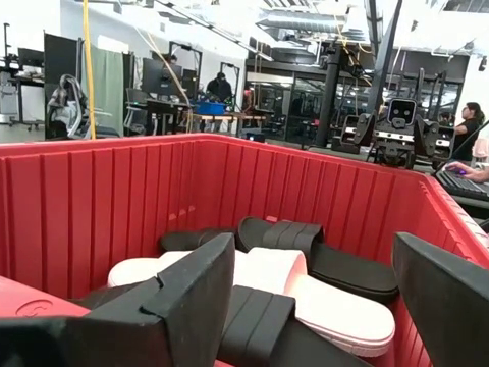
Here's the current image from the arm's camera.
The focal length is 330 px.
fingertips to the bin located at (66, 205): 14.5 inches
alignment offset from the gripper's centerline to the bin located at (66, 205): 10.1 inches left and 3.6 inches down
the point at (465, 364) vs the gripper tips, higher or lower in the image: lower
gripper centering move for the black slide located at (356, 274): 3.9 inches right and 9.0 inches down
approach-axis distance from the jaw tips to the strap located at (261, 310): 7.1 inches
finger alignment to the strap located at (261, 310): 1.2 inches left and 7.1 inches down
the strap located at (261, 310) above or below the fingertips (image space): below
